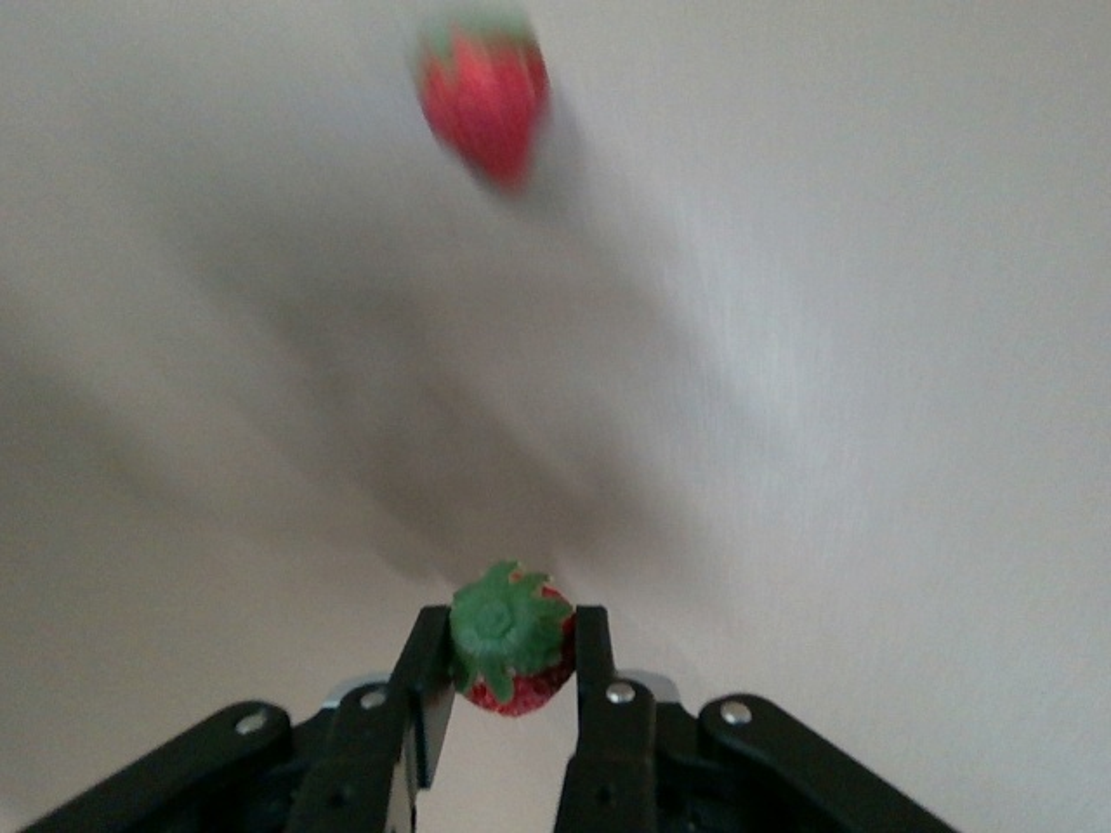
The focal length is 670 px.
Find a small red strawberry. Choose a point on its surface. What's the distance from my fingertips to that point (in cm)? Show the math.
Where the fingertips would meet: pixel (515, 663), depth ≈ 16.4 cm
Small red strawberry: pixel (512, 649), depth ≈ 13.8 cm
Forward = object depth − fingertip depth = 13.8 − 16.4 = -2.6 cm
Right of the fingertips ≈ 0.1 cm
Down from the fingertips ≈ -1.2 cm
Total distance = √(forward² + right² + down²) = √((-2.6)² + 0.1² + (-1.2)²) = 2.9 cm
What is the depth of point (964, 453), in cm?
17.7
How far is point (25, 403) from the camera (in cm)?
18.4
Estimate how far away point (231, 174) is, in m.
0.172
